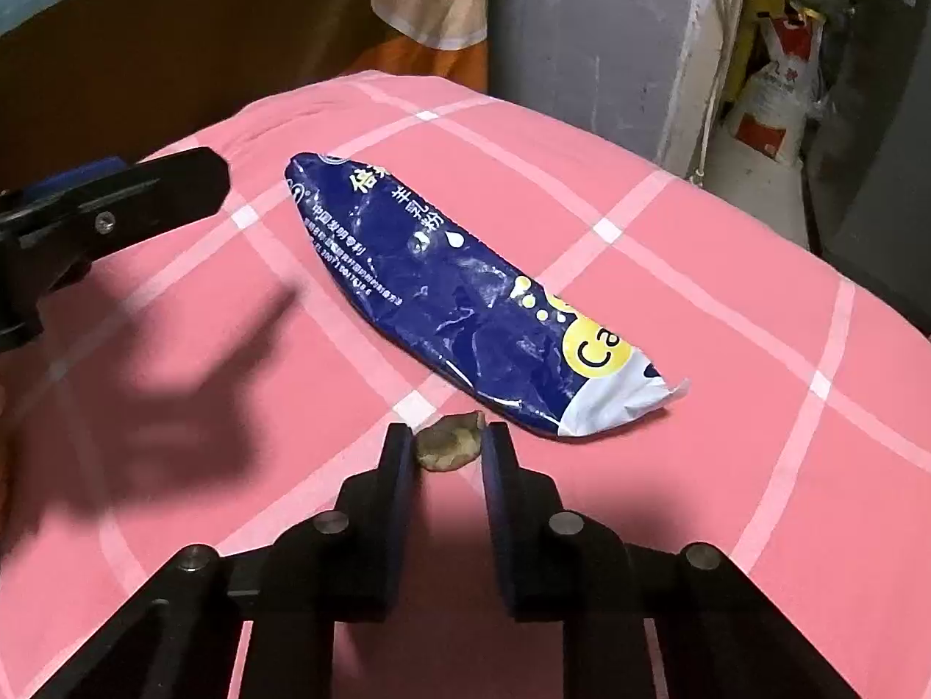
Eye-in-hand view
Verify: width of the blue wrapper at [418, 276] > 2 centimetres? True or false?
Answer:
True
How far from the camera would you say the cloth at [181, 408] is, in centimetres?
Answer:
12.9 centimetres
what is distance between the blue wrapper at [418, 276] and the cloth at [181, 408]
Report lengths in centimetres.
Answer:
9.0 centimetres
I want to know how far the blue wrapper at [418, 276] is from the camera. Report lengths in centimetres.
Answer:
14.5 centimetres
